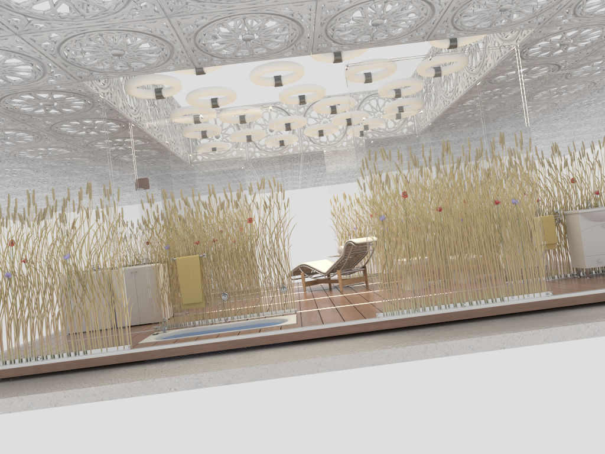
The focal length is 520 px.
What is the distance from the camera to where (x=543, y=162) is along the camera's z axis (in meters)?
6.63

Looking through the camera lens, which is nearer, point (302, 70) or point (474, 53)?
point (474, 53)

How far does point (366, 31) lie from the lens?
508cm

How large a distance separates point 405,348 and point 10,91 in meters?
4.74

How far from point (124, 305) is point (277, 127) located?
5411mm

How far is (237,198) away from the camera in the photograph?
6.55 metres

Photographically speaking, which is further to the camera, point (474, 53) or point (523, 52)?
point (523, 52)

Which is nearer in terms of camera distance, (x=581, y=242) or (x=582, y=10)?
(x=582, y=10)

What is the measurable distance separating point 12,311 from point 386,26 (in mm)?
4612

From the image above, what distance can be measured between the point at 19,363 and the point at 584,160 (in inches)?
272

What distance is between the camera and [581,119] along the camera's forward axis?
6.65 m

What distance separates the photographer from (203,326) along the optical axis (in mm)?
6245

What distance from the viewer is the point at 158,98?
6.96 metres

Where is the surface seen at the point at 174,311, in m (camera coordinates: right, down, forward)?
(-1.58, 1.04, 6.49)

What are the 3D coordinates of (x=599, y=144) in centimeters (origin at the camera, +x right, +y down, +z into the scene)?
(377, -105, 664)

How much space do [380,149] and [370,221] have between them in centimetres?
75

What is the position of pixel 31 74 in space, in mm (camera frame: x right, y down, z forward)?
(-2648, -1484, 5111)

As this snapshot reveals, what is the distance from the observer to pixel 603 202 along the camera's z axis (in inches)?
261

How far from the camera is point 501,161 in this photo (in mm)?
5354

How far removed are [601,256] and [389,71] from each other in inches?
136

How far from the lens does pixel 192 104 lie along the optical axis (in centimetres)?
746
